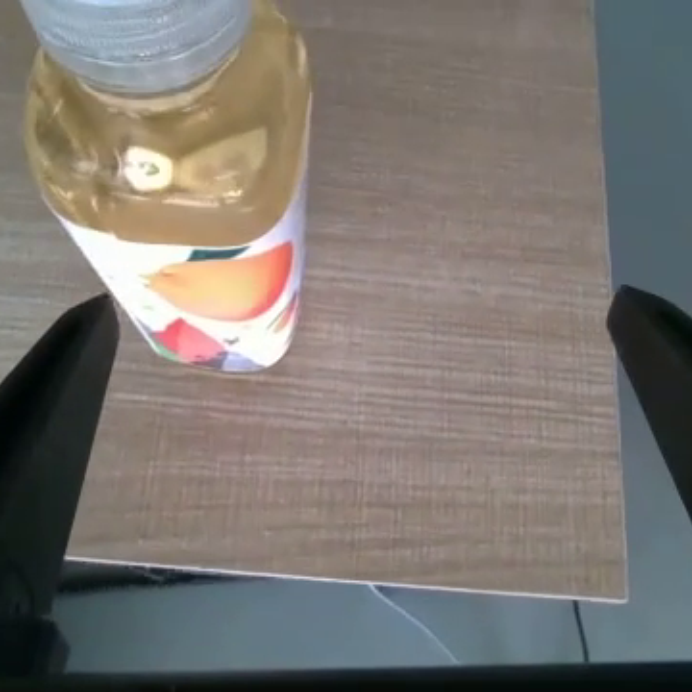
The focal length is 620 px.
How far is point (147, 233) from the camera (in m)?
0.131
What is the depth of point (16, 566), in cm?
7.3
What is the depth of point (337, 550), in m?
0.231
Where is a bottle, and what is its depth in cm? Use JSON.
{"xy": [170, 97], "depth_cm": 10.8}
